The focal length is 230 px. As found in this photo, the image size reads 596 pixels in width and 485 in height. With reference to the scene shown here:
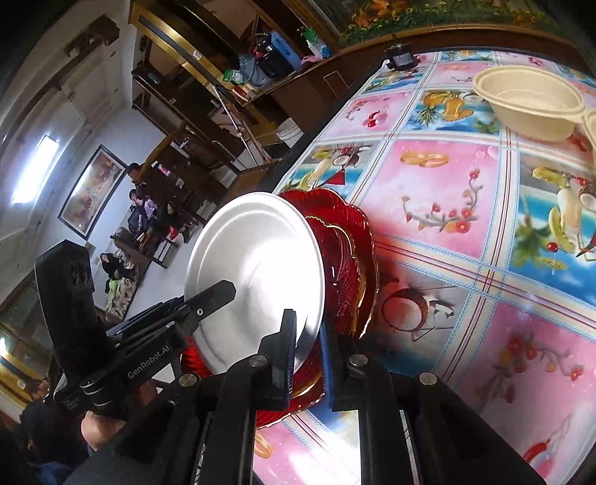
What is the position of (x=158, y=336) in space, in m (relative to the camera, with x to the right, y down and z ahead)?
(-0.081, 0.044, 0.103)

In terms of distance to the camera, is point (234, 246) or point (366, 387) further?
point (234, 246)

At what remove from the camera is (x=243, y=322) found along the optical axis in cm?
18.2

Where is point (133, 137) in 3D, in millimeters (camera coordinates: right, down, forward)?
(-3387, -2369, 3141)

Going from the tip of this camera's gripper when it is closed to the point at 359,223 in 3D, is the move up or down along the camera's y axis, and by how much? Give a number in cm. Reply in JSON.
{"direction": "up", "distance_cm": 5.8}

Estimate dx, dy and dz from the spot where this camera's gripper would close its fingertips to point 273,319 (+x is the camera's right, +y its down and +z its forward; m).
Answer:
(-0.025, 0.011, 0.039)

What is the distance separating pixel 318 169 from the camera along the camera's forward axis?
293 mm

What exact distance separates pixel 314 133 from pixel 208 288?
1.076 ft

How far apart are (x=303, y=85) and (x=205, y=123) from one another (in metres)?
2.511

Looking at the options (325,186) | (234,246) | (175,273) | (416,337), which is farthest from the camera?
(175,273)

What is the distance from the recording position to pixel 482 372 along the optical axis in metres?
0.089

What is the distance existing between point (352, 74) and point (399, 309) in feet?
4.816

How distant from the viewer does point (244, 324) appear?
18.1 centimetres

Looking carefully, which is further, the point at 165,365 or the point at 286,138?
the point at 286,138

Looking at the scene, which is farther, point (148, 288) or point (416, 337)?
point (148, 288)

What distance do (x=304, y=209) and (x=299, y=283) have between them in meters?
0.072

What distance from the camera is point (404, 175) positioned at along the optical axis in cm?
19.9

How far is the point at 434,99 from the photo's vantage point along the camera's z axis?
9.01 inches

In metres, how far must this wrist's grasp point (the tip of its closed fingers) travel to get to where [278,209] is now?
0.069

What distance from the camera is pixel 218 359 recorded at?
0.162 meters

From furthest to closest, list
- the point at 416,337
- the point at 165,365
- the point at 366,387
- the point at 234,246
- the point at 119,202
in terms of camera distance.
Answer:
the point at 119,202 → the point at 234,246 → the point at 416,337 → the point at 165,365 → the point at 366,387

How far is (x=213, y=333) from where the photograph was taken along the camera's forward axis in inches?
6.88

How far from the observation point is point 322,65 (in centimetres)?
101.3

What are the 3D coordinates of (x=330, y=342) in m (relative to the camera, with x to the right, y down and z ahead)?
(0.011, 0.036, 0.093)

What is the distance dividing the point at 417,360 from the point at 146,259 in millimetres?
4225

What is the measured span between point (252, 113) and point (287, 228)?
213.7cm

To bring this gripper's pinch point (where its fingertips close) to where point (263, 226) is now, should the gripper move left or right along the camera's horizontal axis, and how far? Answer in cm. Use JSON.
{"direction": "left", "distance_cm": 3.2}
